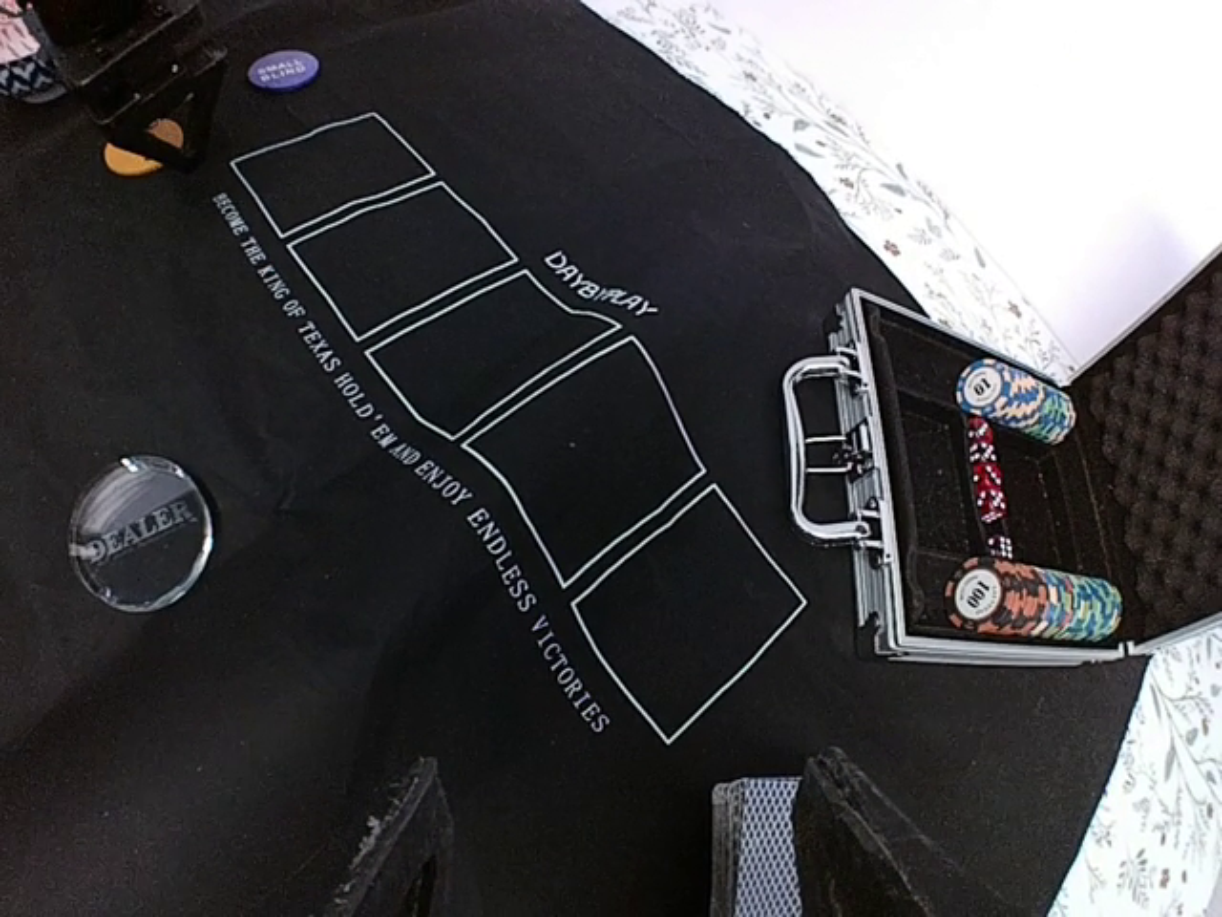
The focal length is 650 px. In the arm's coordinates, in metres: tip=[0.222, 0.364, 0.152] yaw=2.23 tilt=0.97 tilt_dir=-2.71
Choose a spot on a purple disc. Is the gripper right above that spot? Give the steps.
Purple disc: pixel (281, 71)
Spot straight below the gripper: (501, 781)
Offset right in the picture ~ -0.178 m
Offset up in the picture ~ 0.376 m
Picture right, in the arm's axes = (cos(yaw), sin(yaw)) = (cos(2.23), sin(2.23)) = (-0.612, 0.790)
Picture up, in the arm's axes = (-sin(yaw), cos(yaw)) = (-0.790, -0.612)
Move = offset right * picture right + offset up * picture up = -0.178 * (-0.612, 0.790) + 0.376 * (-0.790, -0.612) = (-0.188, -0.371) m
New position = tip + move = (0.222, 0.364) + (-0.188, -0.371) = (0.034, -0.007) m
Length of the move = sqrt((-0.188)**2 + (-0.371)**2) = 0.416 m
Lined up (within 0.02 m)? 0.416 >= 0.02, so no
